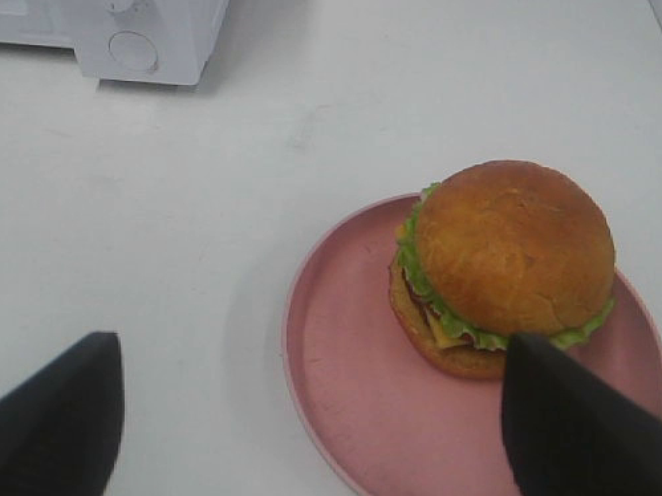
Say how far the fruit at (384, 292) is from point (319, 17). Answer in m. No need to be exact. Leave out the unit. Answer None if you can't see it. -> None
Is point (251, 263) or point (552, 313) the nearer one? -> point (552, 313)
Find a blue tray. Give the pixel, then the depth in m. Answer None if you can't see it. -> None
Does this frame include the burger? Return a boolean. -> true
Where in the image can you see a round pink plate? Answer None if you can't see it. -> (356, 403)
